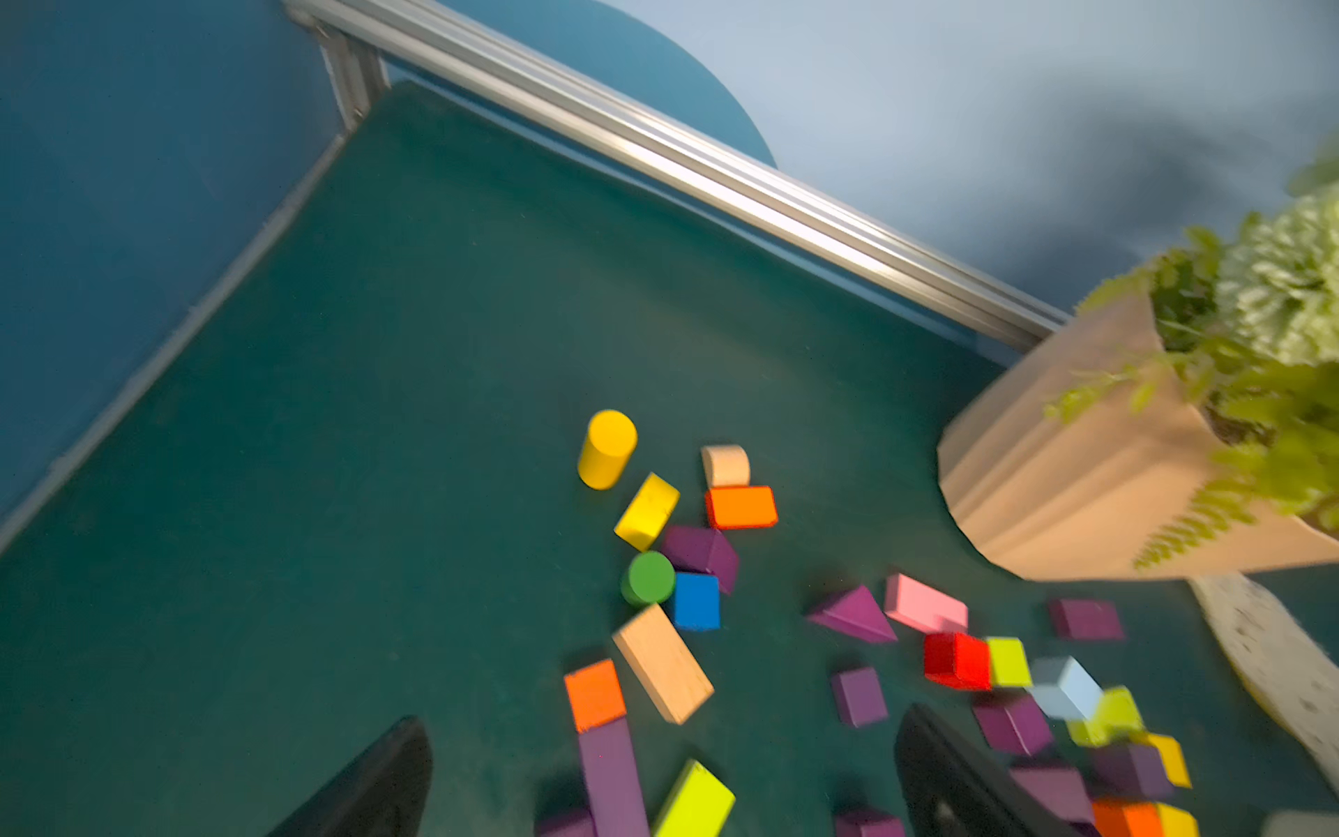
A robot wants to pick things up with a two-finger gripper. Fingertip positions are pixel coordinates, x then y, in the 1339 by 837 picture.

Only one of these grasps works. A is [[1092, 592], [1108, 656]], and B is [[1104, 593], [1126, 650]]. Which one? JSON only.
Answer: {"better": "A", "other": "misses"}

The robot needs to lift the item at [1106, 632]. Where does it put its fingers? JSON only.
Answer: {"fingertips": [[1064, 588], [1092, 656]]}

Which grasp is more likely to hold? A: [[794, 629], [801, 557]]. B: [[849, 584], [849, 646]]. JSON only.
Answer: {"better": "B", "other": "slips"}

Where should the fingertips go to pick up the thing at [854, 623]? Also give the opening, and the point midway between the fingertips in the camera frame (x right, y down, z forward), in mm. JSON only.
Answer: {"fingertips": [[841, 649], [849, 578]], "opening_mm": 49, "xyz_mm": [136, 107, 343]}

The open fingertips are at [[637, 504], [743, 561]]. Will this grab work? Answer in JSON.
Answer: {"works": false, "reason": "slips"}

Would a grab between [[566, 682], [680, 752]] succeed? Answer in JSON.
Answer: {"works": false, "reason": "slips"}

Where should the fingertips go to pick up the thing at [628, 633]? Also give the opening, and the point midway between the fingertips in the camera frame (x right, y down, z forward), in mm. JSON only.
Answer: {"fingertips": [[605, 573], [719, 637]], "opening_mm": 86, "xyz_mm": [2, 93, 310]}

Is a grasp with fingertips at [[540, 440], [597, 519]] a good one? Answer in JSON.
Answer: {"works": false, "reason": "slips"}

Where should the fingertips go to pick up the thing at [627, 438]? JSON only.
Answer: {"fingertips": [[570, 439], [640, 469]]}

